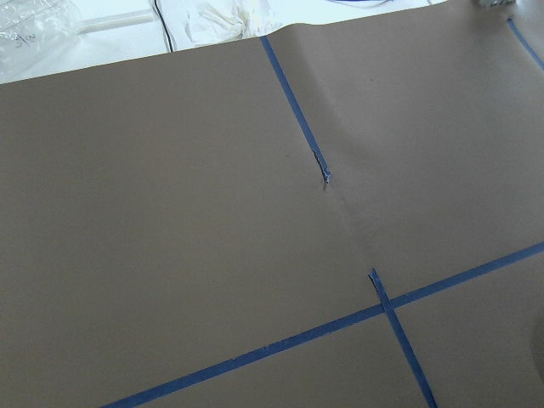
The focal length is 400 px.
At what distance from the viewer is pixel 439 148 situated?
507mm

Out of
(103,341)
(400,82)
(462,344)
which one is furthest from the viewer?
(400,82)

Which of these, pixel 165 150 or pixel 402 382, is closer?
pixel 402 382

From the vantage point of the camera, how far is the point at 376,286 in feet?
1.387

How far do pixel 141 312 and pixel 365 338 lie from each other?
22.5 cm

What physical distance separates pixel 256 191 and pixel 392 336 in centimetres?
21.1

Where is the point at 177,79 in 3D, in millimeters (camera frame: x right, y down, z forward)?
(-123, -164, 509)

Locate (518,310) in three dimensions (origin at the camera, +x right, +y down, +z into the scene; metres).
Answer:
(0.267, 0.113, 0.427)

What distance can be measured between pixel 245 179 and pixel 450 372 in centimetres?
29.4

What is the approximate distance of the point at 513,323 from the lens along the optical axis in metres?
0.421

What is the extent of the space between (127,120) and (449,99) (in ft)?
1.397

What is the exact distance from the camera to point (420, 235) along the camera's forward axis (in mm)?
453

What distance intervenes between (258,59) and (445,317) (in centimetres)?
39.5

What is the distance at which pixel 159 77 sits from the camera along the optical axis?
507mm

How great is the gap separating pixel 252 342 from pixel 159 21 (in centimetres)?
57.0

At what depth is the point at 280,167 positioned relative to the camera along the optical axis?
1.546 ft

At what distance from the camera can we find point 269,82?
52.3 cm

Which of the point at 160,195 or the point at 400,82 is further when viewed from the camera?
the point at 400,82

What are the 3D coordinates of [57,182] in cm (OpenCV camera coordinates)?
(-23.6, -2.6, 43.4)

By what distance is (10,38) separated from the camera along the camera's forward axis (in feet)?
1.934

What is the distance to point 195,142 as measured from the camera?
1.553 feet

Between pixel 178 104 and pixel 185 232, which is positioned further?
pixel 178 104

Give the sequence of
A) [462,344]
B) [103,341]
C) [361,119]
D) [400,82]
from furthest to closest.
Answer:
[400,82], [361,119], [462,344], [103,341]
